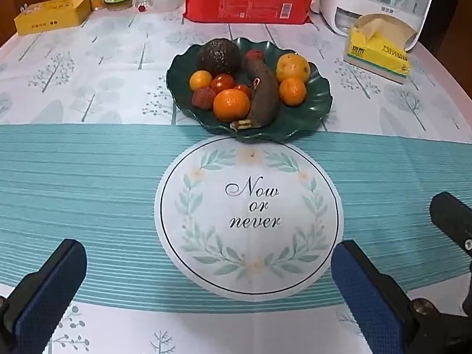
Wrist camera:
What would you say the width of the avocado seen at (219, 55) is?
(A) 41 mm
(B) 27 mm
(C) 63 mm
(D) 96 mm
(C) 63 mm
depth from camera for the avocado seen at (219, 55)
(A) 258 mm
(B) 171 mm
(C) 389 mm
(C) 389 mm
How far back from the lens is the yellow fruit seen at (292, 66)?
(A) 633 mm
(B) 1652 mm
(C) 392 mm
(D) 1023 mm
(C) 392 mm
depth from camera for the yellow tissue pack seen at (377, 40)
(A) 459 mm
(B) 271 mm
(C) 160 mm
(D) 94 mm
(A) 459 mm
